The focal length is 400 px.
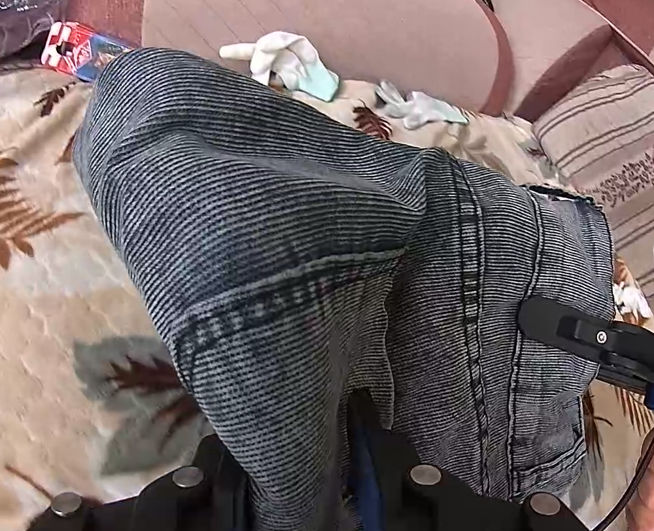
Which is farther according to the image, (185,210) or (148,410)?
(148,410)

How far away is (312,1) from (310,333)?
54.3 cm

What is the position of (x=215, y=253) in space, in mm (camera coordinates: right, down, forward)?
(-21, -2, 74)

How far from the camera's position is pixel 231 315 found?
0.073m

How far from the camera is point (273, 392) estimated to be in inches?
2.99

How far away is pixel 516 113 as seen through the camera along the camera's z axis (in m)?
0.798

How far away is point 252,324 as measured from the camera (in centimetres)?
7.5

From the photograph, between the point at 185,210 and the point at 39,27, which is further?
the point at 39,27

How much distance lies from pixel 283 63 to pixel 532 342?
46.6 cm

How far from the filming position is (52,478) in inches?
6.42

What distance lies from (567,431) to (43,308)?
331 millimetres

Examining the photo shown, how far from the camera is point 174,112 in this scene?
0.086 meters

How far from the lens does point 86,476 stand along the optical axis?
0.173 meters

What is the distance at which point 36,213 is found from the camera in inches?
10.25

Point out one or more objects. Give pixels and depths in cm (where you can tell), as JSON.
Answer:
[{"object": "red packet", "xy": [74, 48], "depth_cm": 35.5}, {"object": "striped cushion", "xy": [649, 155]}]

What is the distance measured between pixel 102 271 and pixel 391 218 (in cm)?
23.6

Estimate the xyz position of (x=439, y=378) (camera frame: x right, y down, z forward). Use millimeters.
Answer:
(44, 43, 146)

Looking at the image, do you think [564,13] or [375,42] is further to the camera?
[564,13]
